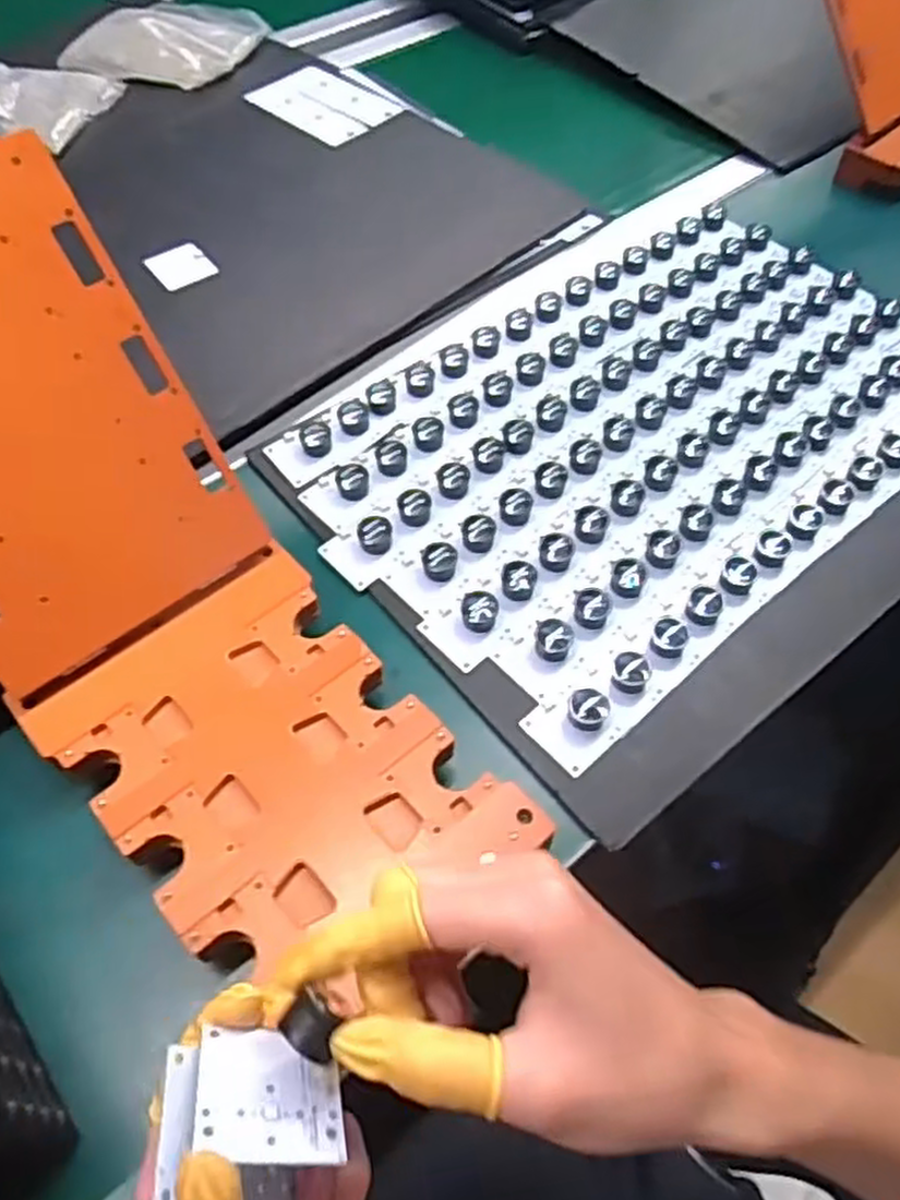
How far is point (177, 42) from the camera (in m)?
0.895
